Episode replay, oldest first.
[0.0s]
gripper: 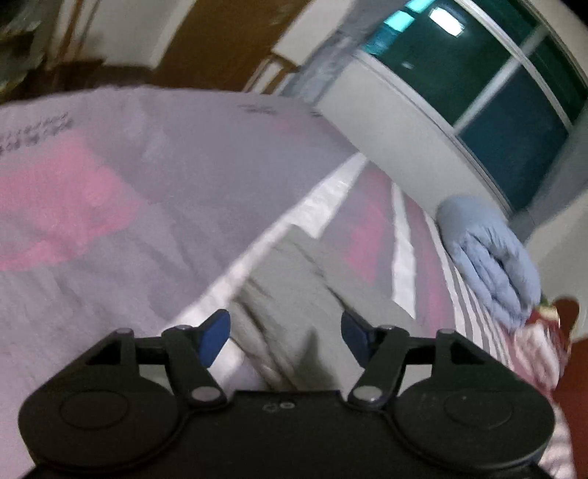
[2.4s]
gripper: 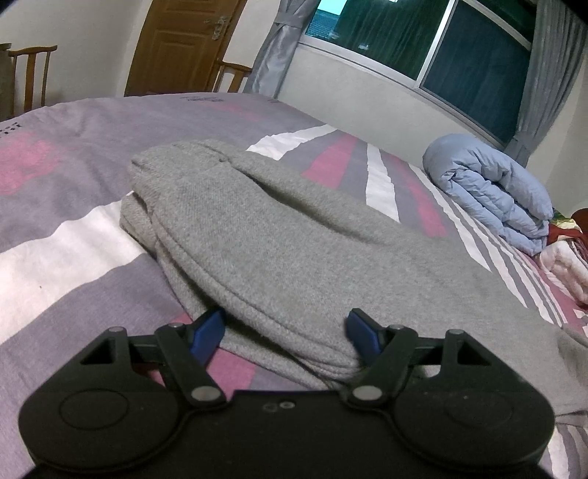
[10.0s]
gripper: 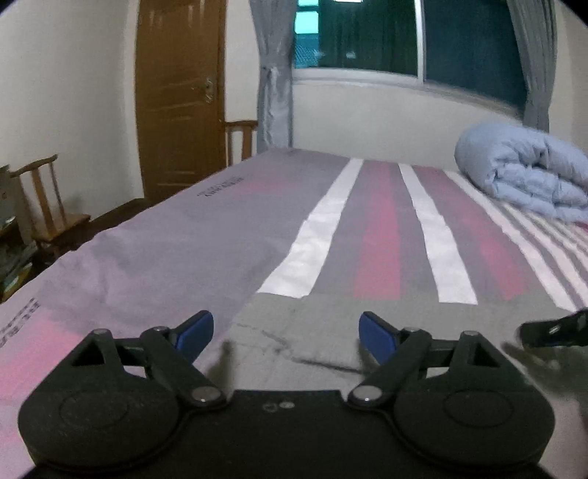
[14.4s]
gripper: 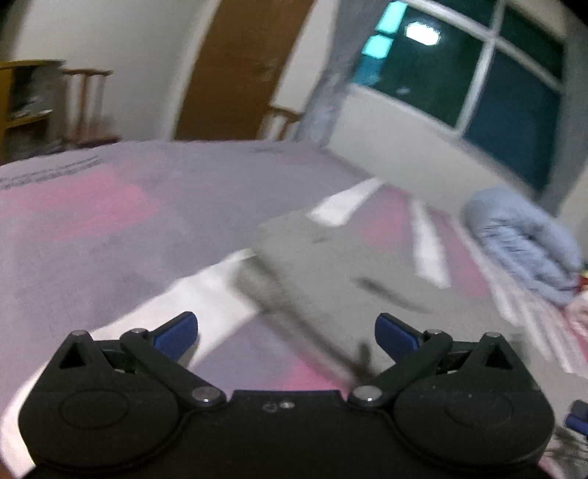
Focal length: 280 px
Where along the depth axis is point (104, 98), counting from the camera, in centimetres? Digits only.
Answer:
142.4
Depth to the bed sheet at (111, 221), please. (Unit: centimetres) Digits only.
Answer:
22.2
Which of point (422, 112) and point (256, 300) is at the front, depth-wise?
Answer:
point (256, 300)
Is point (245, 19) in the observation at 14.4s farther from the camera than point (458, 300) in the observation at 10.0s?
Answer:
Yes.
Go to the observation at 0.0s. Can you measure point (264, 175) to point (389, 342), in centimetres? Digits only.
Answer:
35.6
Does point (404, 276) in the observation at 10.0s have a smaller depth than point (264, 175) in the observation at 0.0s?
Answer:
Yes.
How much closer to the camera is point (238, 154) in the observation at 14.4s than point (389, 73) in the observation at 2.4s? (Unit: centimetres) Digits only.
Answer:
80.3
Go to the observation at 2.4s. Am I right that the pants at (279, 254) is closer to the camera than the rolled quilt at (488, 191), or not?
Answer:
Yes.
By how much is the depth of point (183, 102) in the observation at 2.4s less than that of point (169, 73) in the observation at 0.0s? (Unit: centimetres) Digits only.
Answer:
114.5
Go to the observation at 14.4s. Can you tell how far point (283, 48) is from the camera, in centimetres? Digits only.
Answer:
154.7
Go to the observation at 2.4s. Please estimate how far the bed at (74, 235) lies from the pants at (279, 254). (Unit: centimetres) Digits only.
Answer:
13.4
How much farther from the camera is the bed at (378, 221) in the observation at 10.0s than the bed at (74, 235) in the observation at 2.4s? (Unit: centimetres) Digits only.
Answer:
34.3
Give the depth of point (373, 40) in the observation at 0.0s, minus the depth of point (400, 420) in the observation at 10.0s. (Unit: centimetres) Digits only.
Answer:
127.1
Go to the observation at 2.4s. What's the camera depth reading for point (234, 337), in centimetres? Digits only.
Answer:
12.8
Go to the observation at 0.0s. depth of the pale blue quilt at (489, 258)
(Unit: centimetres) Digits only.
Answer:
81.9
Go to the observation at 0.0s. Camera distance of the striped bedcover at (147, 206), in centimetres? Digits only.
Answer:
22.2
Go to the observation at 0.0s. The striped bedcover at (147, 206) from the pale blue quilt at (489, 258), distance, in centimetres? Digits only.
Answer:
106.1
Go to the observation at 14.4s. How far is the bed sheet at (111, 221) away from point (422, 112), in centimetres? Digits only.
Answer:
187.4
